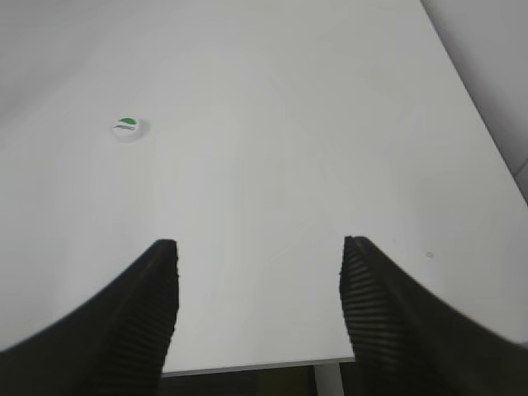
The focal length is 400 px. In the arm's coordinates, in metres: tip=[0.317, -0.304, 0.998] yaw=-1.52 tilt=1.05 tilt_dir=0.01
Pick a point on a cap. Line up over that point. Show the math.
Cap: pixel (126, 129)
Going straight down, the gripper lands at: (240, 395)
Gap right in the picture ≈ -0.134 m
Gap up in the picture ≈ 0.276 m
Picture right, in the arm's axes = (cos(yaw), sin(yaw)) = (cos(-1.52), sin(-1.52)) = (0.051, -0.999)
Picture up, in the arm's axes = (-sin(yaw), cos(yaw)) = (0.999, 0.051)
Move = gap right × picture right + gap up × picture up = -0.134 × (0.051, -0.999) + 0.276 × (0.999, 0.051) = (0.269, 0.148) m
Goal = tip + move = (0.317, -0.304) + (0.269, 0.148) = (0.586, -0.156) m
Length of the move = √(0.269² + 0.148²) = 0.307 m
Already lined up (within 0.02 m)? 0.307 ≥ 0.02, so no
